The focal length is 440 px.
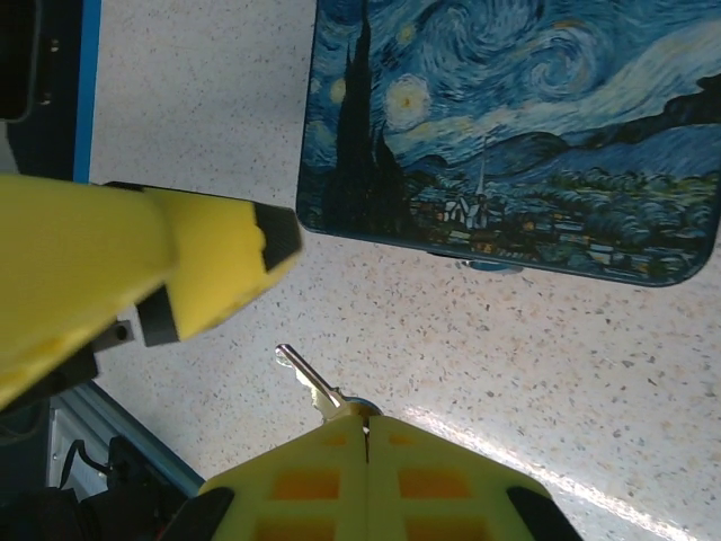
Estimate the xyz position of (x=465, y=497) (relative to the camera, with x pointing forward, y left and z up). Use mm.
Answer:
(63, -15, -32)

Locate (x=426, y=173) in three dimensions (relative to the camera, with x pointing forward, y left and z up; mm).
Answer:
(183, -27, 42)

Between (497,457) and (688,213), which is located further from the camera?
(497,457)

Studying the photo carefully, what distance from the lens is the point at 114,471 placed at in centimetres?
50.9

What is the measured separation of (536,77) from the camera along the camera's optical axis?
15.5 centimetres

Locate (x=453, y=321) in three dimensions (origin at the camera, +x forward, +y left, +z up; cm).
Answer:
(25.8, -5.3, -2.7)

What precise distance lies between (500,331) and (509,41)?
0.471 ft

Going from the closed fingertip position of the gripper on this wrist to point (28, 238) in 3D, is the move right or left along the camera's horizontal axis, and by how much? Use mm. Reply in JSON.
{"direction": "left", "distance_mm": 55}

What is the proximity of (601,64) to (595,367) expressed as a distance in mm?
139

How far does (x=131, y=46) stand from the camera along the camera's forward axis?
48.6 cm

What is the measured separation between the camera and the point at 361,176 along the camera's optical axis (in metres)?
0.203

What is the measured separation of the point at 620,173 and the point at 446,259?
126 mm

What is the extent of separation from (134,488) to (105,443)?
136mm

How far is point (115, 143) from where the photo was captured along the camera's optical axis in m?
0.514

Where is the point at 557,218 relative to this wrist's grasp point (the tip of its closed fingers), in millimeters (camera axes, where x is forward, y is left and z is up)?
(59, -66, 54)

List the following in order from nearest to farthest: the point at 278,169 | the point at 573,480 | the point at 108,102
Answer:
the point at 573,480 < the point at 278,169 < the point at 108,102

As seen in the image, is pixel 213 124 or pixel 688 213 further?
pixel 213 124

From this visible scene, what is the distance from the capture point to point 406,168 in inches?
7.43

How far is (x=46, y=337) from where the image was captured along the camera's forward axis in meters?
0.072

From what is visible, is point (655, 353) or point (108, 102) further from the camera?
point (108, 102)

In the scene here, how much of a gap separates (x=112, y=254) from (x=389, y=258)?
21.8cm

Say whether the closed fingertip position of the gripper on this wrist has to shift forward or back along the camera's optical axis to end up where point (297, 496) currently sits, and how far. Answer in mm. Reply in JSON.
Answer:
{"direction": "back", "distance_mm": 24}

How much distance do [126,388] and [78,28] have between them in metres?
0.480

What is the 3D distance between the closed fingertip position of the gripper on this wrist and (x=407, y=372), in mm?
188

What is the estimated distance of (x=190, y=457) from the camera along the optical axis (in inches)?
16.90

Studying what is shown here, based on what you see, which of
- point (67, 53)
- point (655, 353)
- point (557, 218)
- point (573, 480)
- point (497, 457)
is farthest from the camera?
point (67, 53)

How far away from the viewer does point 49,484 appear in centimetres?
67.8
